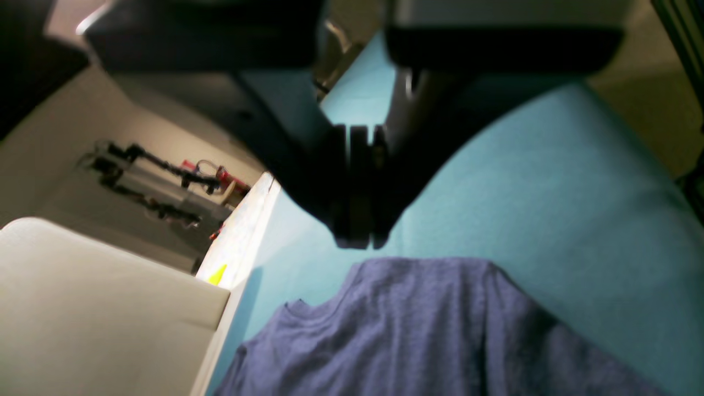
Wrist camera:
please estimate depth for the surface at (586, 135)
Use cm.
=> 18.7 centimetres.
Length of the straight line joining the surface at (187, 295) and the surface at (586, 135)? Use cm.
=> 76.1 centimetres.
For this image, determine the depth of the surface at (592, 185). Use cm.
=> 17.0 centimetres.
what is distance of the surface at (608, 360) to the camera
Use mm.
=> 127 millimetres.
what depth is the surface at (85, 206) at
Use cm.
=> 293.4 centimetres.
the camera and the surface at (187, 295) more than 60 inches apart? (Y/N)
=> N.
